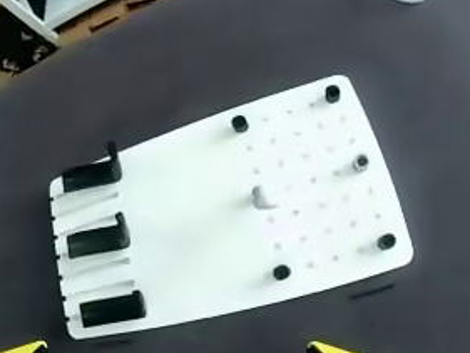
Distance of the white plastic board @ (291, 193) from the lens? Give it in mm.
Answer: 258 mm, roughly.
